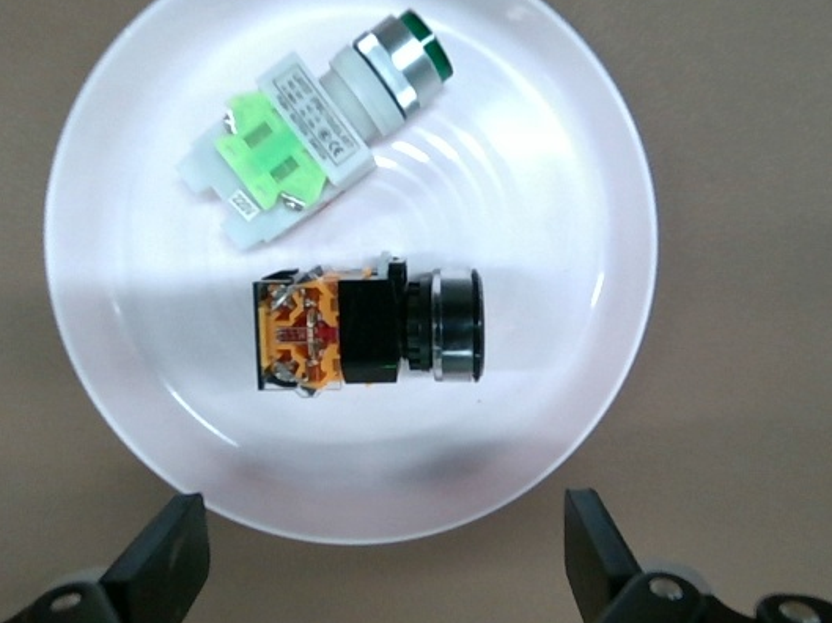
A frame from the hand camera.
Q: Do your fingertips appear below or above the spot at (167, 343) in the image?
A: below
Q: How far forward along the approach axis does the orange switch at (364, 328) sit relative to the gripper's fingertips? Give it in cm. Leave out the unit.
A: 1.7
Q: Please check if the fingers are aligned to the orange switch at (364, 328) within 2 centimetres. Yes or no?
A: no
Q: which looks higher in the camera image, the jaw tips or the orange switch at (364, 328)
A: the orange switch at (364, 328)
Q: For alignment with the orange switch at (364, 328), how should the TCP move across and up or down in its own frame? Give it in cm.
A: left 0.7, up 4.5
